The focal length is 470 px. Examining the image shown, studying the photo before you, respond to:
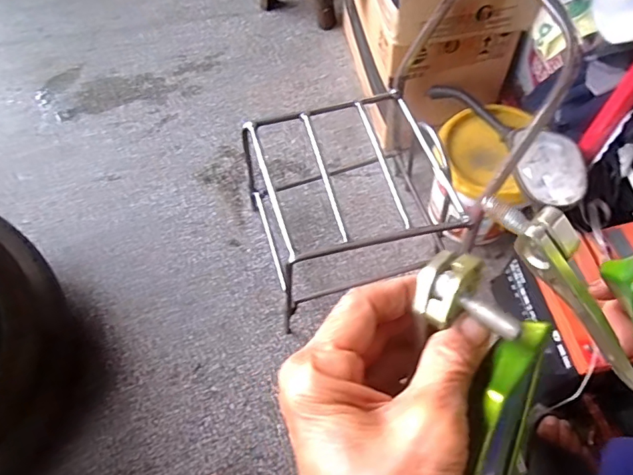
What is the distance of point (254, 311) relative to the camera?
0.762m

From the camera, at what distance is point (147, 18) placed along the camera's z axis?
1125 mm

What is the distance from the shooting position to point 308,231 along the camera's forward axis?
837 mm

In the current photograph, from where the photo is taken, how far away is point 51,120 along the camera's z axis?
38.32 inches

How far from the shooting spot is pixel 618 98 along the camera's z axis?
1.916ft

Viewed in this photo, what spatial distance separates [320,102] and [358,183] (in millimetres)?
218

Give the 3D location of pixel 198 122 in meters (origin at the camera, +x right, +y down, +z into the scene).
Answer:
(-0.241, -0.235, 0.965)

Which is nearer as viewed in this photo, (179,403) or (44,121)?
(179,403)

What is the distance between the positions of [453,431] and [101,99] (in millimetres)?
1045

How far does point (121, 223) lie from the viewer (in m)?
0.849

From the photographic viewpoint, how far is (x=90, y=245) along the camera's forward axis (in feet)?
2.706

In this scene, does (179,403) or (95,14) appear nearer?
(179,403)

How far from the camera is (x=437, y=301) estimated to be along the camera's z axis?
201 millimetres

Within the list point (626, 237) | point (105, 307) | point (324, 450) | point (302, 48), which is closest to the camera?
point (324, 450)

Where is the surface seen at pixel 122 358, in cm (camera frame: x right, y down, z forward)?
(-29.8, 18.6, 72.3)

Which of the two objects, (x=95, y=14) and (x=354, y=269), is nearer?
(x=354, y=269)

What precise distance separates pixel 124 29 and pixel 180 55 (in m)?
0.170

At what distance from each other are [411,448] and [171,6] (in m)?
1.233

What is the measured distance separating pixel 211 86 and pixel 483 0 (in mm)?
589

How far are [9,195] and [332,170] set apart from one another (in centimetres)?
60.4

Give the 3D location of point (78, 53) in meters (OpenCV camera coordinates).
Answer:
(-0.544, -0.419, 1.075)

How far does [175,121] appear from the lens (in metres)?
0.967

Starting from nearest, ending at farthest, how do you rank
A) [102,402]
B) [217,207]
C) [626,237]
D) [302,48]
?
[626,237], [102,402], [217,207], [302,48]
